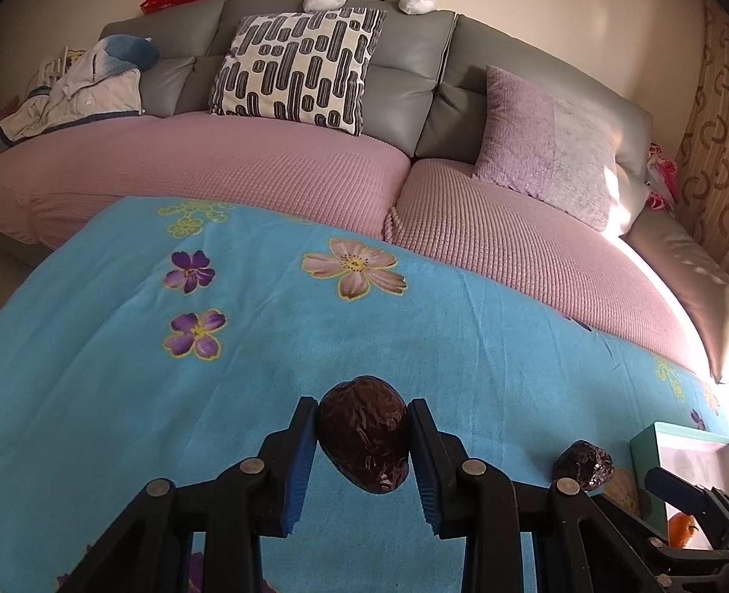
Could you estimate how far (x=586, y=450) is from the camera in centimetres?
14.9

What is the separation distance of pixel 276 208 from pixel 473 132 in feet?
2.021

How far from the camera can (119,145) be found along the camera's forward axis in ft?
1.465

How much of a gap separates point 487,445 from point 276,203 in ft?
1.105

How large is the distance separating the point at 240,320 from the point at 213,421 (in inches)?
2.90

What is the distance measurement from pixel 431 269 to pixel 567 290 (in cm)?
21.1

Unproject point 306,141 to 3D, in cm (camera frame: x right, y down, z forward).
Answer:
(-10.6, -28.8, 53.6)

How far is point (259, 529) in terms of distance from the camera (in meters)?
0.057

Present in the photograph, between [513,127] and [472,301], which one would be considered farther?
[513,127]

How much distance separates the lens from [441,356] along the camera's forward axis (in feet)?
0.715

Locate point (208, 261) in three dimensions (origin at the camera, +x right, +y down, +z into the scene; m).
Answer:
(-0.124, -0.029, 0.232)

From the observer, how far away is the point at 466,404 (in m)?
0.191

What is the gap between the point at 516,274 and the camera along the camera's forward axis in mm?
361

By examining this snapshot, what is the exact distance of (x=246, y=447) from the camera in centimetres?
14.0

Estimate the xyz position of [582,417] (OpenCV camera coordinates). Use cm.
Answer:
(17.8, 9.4, 20.0)

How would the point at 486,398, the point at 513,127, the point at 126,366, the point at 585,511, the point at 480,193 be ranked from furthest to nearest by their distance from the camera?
the point at 513,127, the point at 480,193, the point at 486,398, the point at 126,366, the point at 585,511

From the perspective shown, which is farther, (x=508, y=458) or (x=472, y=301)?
(x=472, y=301)

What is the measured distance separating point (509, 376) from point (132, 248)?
32.6 centimetres

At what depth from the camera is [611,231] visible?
0.584 m

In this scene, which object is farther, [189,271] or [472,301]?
[472,301]

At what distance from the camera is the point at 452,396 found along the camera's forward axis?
0.638ft

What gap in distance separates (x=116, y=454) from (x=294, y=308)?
0.493ft

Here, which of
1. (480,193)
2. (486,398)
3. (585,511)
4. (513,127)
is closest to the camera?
(585,511)
